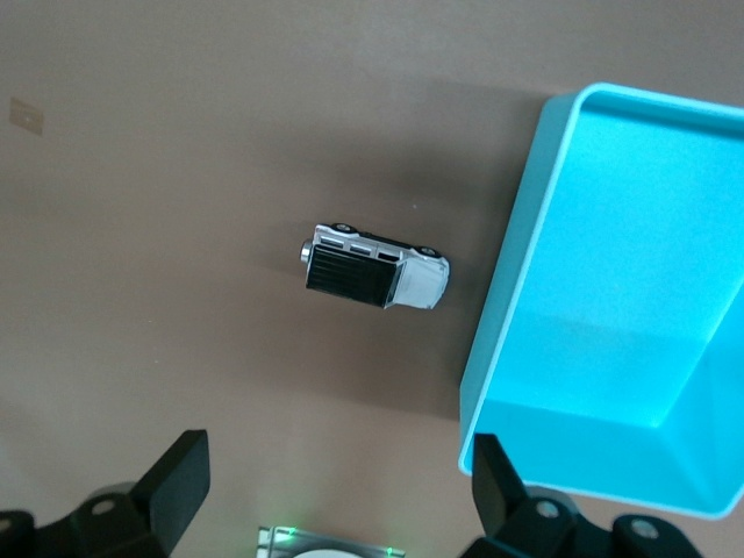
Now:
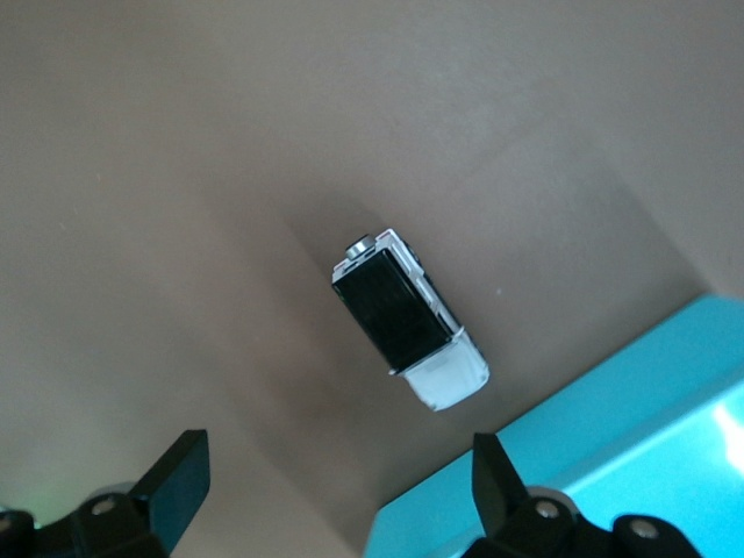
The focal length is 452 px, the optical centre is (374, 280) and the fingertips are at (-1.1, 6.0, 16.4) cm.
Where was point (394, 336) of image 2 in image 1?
[362, 288]
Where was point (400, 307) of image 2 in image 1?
[349, 270]
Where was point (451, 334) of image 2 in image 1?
[395, 261]
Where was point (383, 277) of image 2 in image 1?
[326, 261]
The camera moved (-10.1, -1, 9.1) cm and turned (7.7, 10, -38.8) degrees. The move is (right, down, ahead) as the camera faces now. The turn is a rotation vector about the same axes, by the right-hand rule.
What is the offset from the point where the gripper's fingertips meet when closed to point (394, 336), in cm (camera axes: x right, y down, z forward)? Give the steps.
Same point in image 1: (362, 288)
Lens distortion: small
With the camera's turn undone = (362, 288) rotated by (-7.7, -10, 38.8) degrees = (265, 310)
Disparity in x = 265 - 394 = -129 px
Pixels from centre = 265 - 374 = -109 px
Depth = (focal length × move right - pixels from centre × move ahead) / disparity = (452 × (-10.1) - (-109) × 9.1) / (-129) = (-4565.2 - (-991.9)) / (-129) = -3573.3 / (-129) = 27.7 cm
Right of the camera = (x - centre x) × depth / focal length = (394 - 374) × 27.7 / 452 = 1.2 cm
Down from the camera = (y - centre y) × depth / focal length = (336 - 280) × 27.7 / 452 = 3.4 cm
Offset = (right, down, depth) - fingertips = (1.2, 3.4, 27.7) - (-1.1, 6.0, 16.4) = (2.3, -2.6, 11.3) cm
Between the fingers? no
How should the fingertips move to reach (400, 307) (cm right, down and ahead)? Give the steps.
Same point in image 1: (349, 270)
Lens distortion: small
With the camera's turn undone = (349, 270) rotated by (-7.7, -10, 38.8) degrees = (266, 287)
Disparity in x = 266 - 400 = -134 px
Pixels from centre = 266 - 374 = -108 px
Depth = (focal length × move right - pixels from centre × move ahead) / disparity = (452 × (-10.1) - (-108) × 9.1) / (-134) = (-4565.2 - (-982.8)) / (-134) = -3582.4 / (-134) = 26.7 cm
Right of the camera = (x - centre x) × depth / focal length = (400 - 374) × 26.7 / 452 = 1.5 cm
Down from the camera = (y - centre y) × depth / focal length = (307 - 280) × 26.7 / 452 = 1.6 cm
Offset = (right, down, depth) - fingertips = (1.5, 1.6, 26.7) - (-1.1, 6.0, 16.4) = (2.6, -4.4, 10.3) cm
Between the fingers? no
